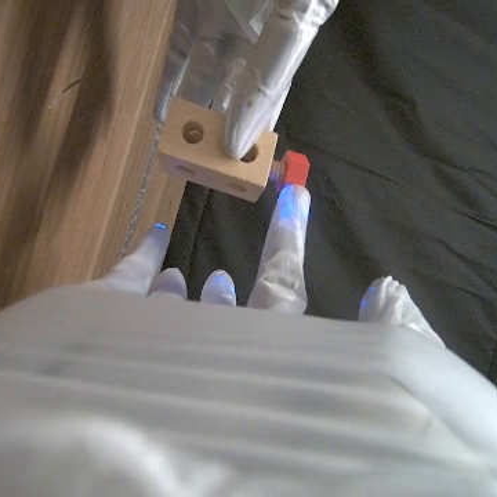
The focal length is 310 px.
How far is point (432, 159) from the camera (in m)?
0.70
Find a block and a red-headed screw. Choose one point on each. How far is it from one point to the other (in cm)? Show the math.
Block: pixel (218, 156), depth ≈ 14.2 cm
Red-headed screw: pixel (297, 169), depth ≈ 15.3 cm
Offset across the image ≈ 3.9 cm
Depth offset = 15.3 − 14.2 = 1.1 cm
Total distance = √(offset across the image² + depth offset²) = √(3.9² + 1.1²) = 4.1 cm
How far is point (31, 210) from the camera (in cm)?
19.9
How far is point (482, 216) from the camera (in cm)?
71.5
